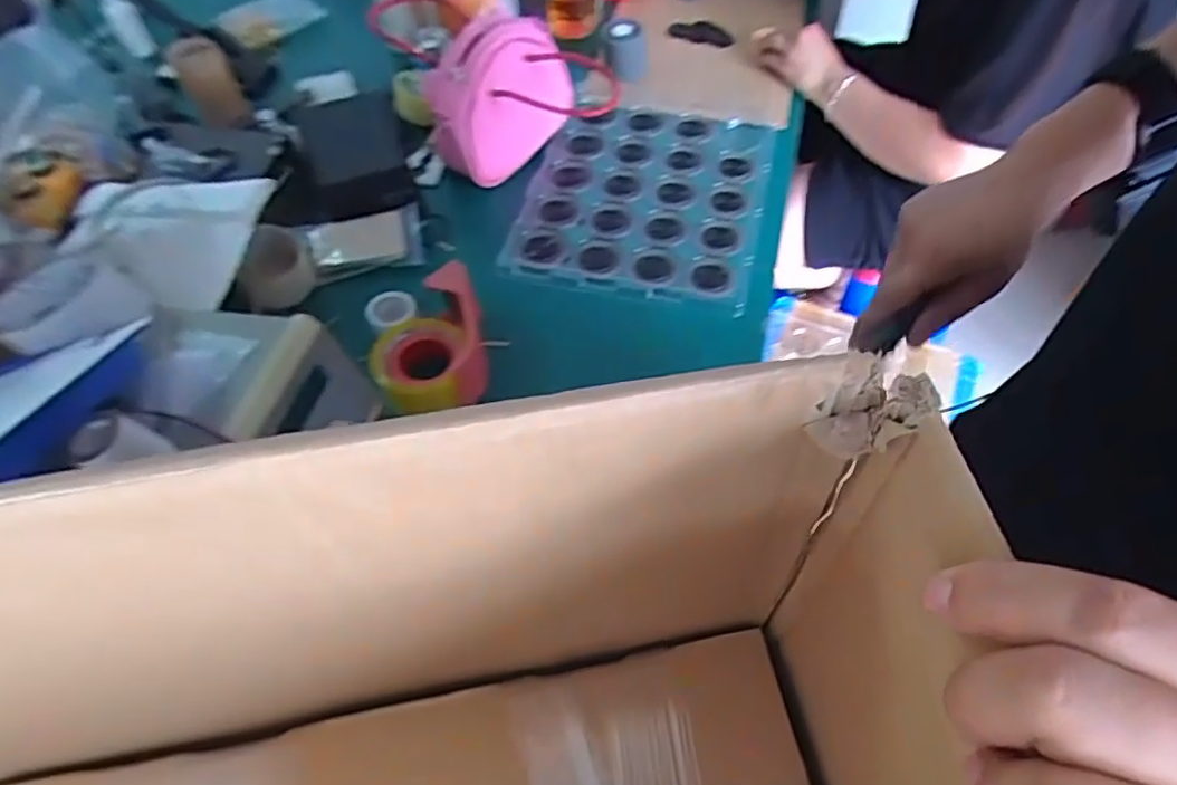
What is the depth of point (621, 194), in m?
0.870
